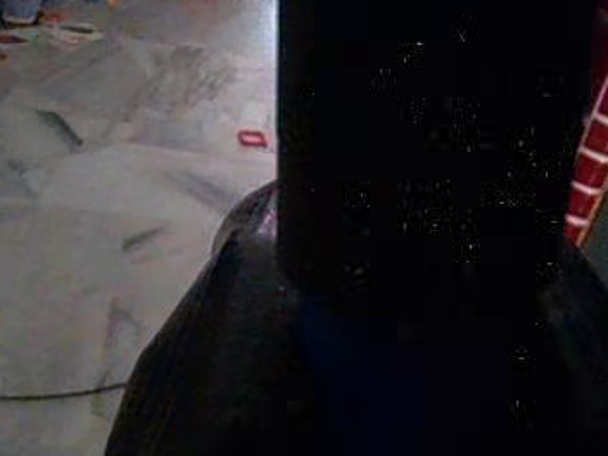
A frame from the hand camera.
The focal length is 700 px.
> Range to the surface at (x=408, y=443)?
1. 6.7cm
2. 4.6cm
1
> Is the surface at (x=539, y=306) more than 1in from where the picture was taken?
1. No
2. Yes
2
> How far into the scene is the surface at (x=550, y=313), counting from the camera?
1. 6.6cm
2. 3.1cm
1
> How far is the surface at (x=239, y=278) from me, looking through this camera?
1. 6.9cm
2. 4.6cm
1
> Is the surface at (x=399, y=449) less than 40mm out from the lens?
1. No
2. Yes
1
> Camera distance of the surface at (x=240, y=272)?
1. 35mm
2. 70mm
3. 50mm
2
